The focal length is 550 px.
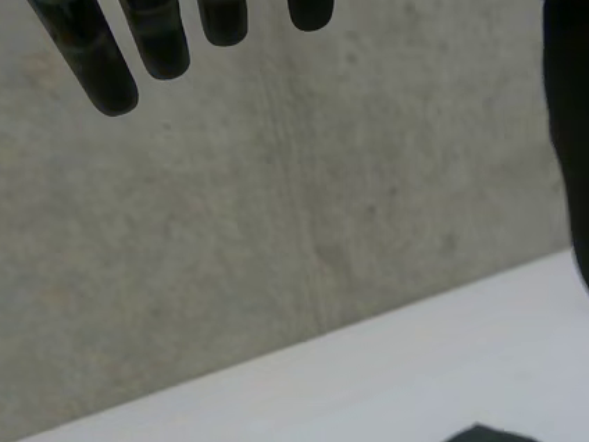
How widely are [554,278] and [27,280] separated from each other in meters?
0.699

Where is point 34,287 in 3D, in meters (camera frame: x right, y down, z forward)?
(-0.301, 0.077, 0.646)

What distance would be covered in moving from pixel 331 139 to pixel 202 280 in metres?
0.247

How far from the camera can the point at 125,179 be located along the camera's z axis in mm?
655

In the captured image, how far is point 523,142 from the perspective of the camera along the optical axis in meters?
0.802

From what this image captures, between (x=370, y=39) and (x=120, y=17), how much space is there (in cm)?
30.5

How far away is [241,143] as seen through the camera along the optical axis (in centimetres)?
68.7

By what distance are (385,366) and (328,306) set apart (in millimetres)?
138

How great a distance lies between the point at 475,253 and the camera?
81.2cm

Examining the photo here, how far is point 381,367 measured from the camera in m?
0.644

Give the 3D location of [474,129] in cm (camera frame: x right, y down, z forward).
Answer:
(26.0, -13.2, 77.6)

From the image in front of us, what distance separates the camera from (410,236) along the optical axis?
2.544ft

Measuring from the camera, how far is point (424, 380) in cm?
59.5

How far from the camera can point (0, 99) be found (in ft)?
1.990

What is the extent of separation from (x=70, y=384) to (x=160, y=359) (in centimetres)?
10.9

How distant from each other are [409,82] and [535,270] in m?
0.349

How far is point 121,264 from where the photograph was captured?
67.0 centimetres

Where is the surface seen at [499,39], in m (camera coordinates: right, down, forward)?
(0.292, -0.258, 0.763)
